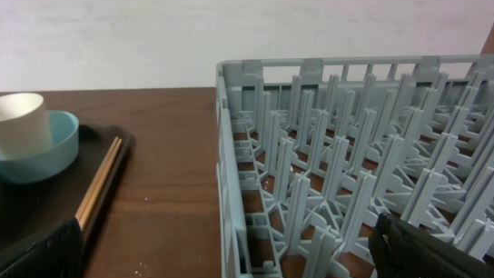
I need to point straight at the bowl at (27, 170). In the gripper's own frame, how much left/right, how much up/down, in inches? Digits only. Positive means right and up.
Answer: (-9.0, -4.3)
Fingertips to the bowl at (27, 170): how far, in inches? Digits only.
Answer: 13.3
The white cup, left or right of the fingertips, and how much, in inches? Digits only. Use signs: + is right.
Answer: -9.1
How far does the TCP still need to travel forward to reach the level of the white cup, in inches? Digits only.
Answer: 8.7
